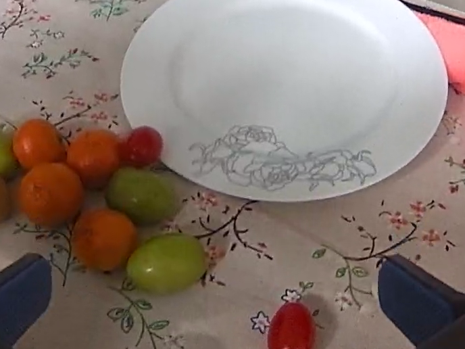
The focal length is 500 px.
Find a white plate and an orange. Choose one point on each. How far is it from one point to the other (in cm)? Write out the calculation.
White plate: at (282, 84), depth ~ 31.8 cm
Orange: at (50, 191), depth ~ 24.3 cm
Offset across the image ~ 14.0 cm
Depth offset = 31.8 - 24.3 = 7.5 cm
Straight-line distance = sqrt(offset across the image**2 + depth offset**2) = sqrt(14.0**2 + 7.5**2) = 15.9 cm
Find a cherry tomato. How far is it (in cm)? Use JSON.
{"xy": [290, 341], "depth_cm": 20.5}
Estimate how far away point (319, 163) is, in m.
0.269
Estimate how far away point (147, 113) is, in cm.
30.3
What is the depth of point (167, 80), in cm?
32.3
